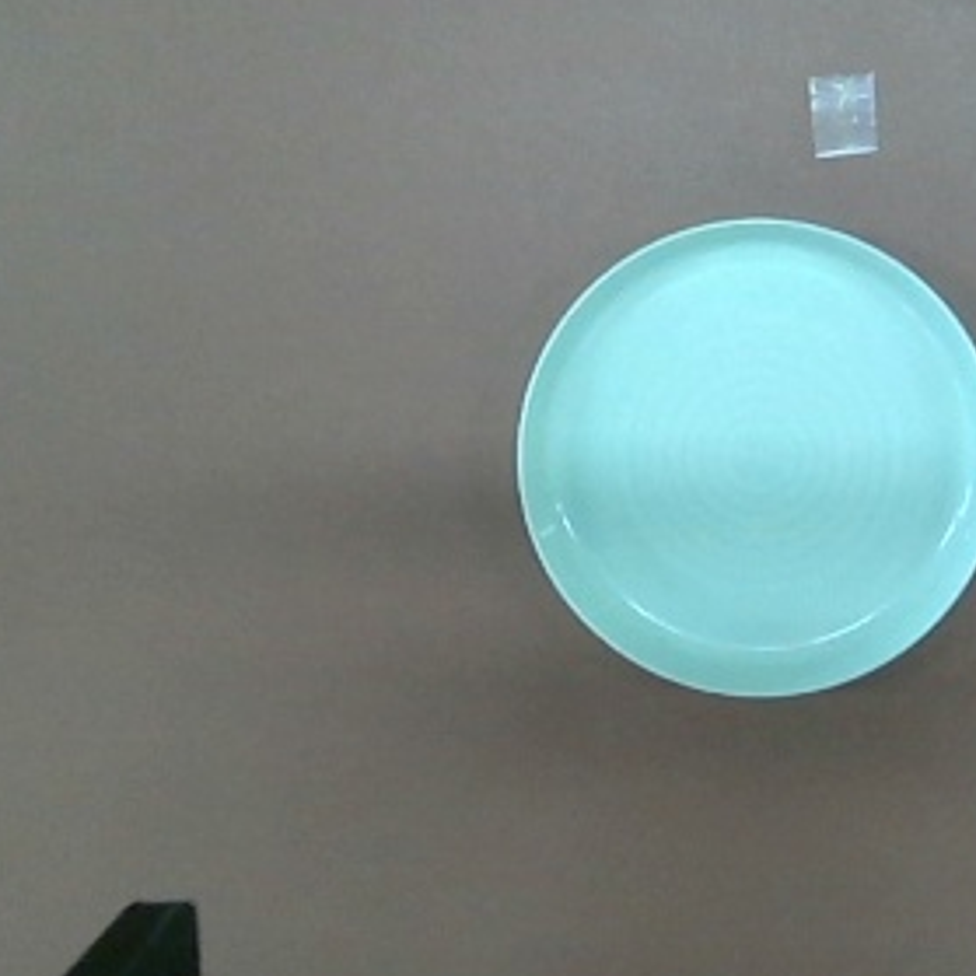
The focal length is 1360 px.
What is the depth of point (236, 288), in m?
0.537
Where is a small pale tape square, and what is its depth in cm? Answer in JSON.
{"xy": [844, 124], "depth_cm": 51.1}
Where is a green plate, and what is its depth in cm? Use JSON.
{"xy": [760, 446], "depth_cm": 53.0}
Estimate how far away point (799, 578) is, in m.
0.536
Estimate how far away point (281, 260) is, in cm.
53.4
